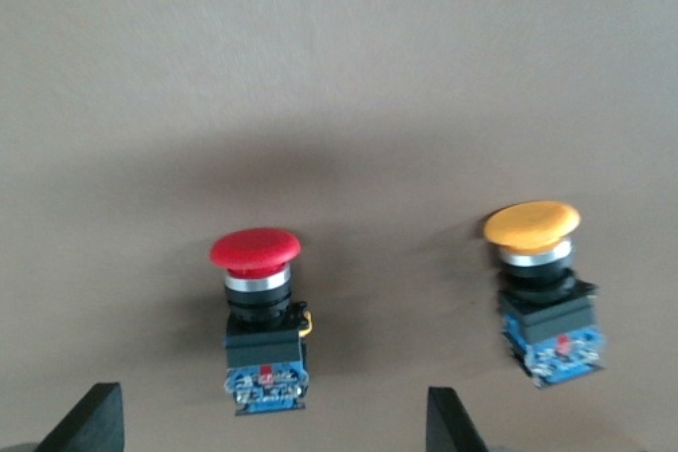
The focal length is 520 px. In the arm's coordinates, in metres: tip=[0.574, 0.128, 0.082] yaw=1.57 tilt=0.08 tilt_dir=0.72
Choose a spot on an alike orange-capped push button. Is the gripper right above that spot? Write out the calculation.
Alike orange-capped push button: at (543, 287)
Where the gripper would land: (280, 323)
Offset right in the picture ≈ 0.118 m
Offset up in the picture ≈ 0.012 m
Picture right, in the arm's axes = (cos(yaw), sin(yaw)) = (cos(1.57), sin(1.57)) = (0.001, 1.000)
Picture up, in the arm's axes = (-sin(yaw), cos(yaw)) = (-1.000, 0.001)
Move = offset right * picture right + offset up * picture up = 0.118 * (0.001, 1.000) + 0.012 * (-1.000, 0.001) = (-0.012, 0.118) m
New position = tip + move = (0.574, 0.128) + (-0.012, 0.118) = (0.562, 0.246) m
Length of the move = sqrt((-0.012)^2 + 0.118^2) = 0.119 m
Lined up (within 0.02 m)? 0.119 >= 0.02, so no
